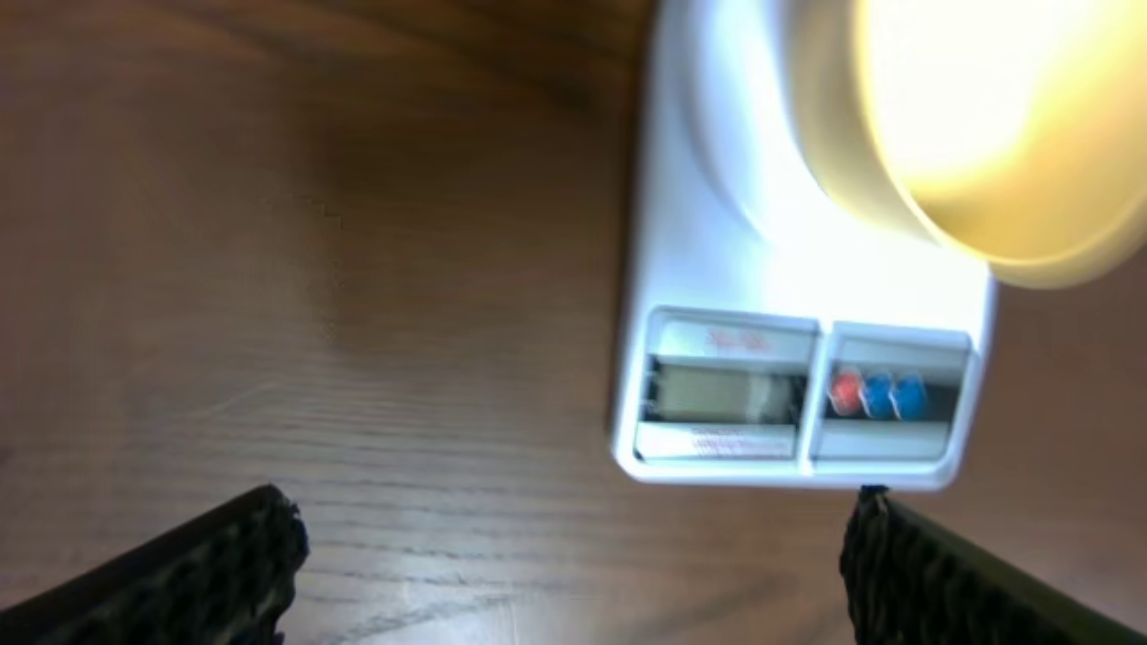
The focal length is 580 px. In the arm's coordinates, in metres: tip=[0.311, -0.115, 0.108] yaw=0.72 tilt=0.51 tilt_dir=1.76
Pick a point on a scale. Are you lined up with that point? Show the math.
Scale: pixel (807, 332)
Spot straight below the gripper: (487, 410)
Error right in the picture: about 0.115 m
Error up in the picture: about 0.028 m
Picture right, in the arm's axes = (cos(yaw), sin(yaw)) = (cos(0.72), sin(0.72)) = (0.752, 0.659)
Picture up, in the arm's axes = (-sin(yaw), cos(yaw)) = (-0.659, 0.752)
Move = error right * picture right + error up * picture up = 0.115 * (0.752, 0.659) + 0.028 * (-0.659, 0.752) = (0.068, 0.097) m
New position = tip + move = (0.311, -0.115) + (0.068, 0.097) = (0.379, -0.018) m
Length of the move = sqrt(0.068^2 + 0.097^2) = 0.118 m
Lined up (within 0.02 m)? 0.118 >= 0.02, so no
